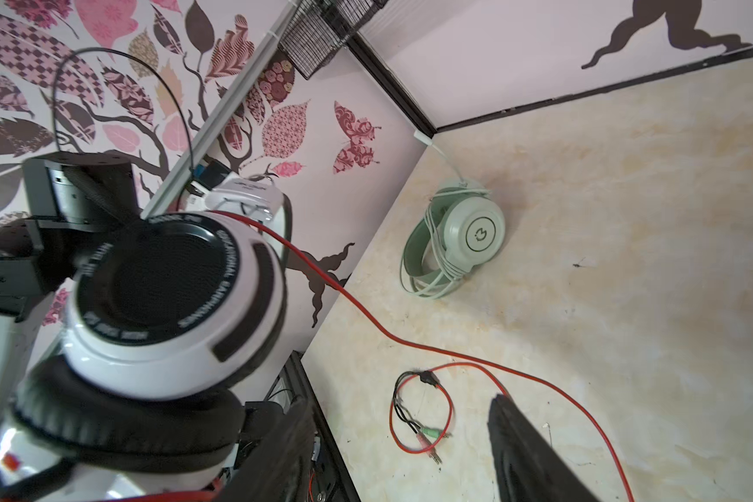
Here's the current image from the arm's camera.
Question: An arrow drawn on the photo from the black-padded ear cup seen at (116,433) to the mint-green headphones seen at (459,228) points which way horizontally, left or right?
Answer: right

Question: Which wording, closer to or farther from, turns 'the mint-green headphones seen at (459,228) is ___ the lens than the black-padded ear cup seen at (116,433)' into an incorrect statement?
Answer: closer to

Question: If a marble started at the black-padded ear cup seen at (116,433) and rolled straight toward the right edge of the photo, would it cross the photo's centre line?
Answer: yes

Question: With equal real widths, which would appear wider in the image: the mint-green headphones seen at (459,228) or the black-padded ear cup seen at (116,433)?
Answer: the black-padded ear cup

